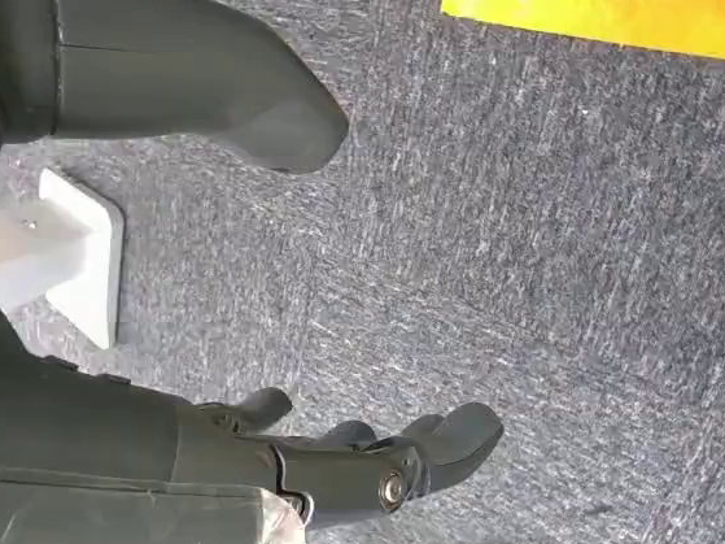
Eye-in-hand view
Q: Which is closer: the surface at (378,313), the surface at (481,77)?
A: the surface at (481,77)
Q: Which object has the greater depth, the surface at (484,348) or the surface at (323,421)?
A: the surface at (323,421)
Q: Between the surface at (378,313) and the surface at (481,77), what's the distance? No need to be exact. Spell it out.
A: three hundred twenty-six millimetres
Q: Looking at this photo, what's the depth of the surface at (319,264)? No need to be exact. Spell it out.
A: eight hundred eleven millimetres
